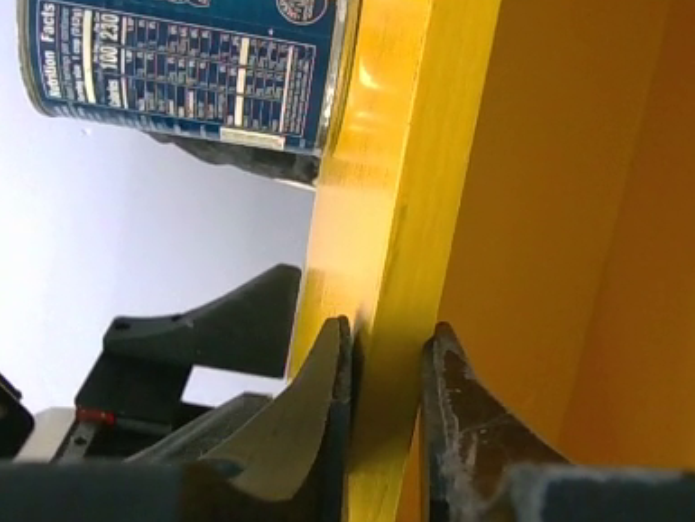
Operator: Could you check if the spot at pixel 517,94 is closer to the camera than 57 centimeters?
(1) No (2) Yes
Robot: 2
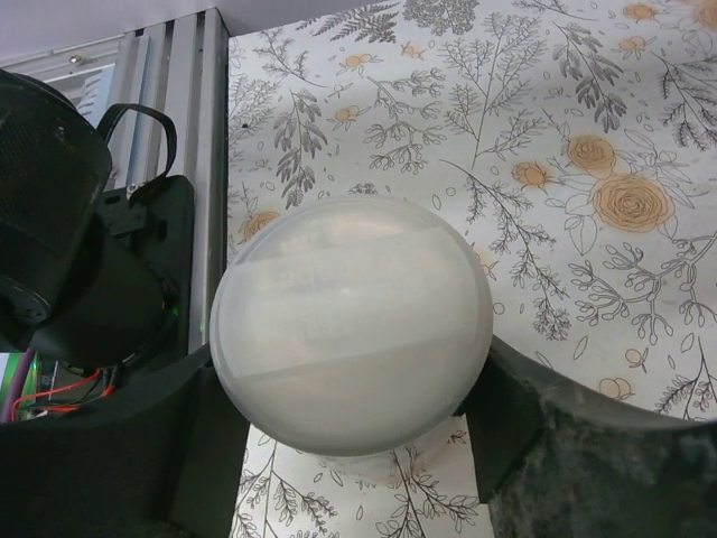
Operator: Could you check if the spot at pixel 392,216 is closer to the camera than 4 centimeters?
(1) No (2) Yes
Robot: 1
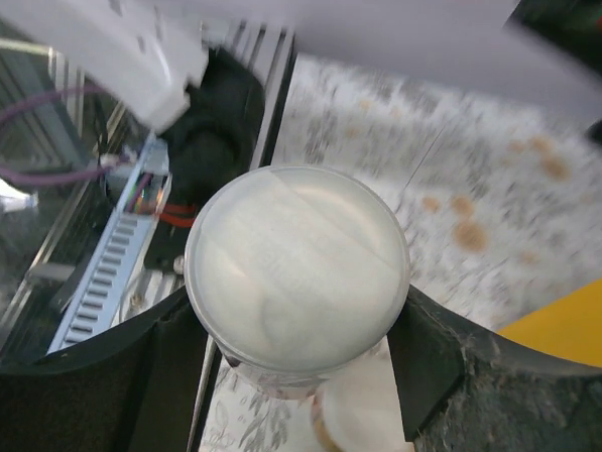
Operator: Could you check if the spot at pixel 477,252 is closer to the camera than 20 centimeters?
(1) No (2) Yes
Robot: 1
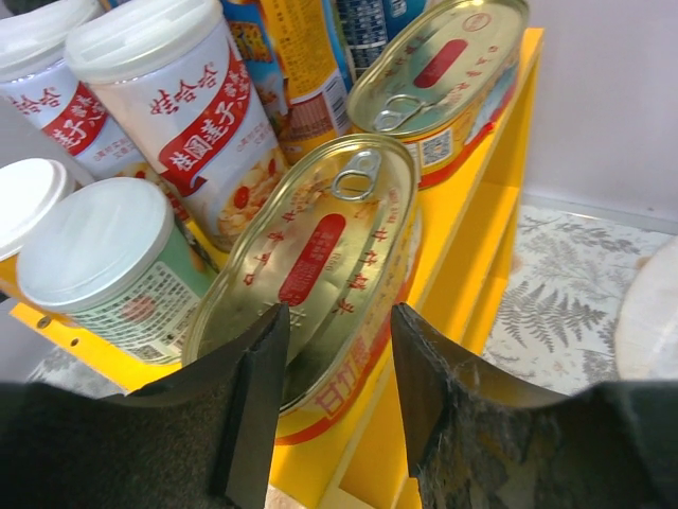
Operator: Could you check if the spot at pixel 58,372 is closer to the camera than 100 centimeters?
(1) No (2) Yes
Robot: 2
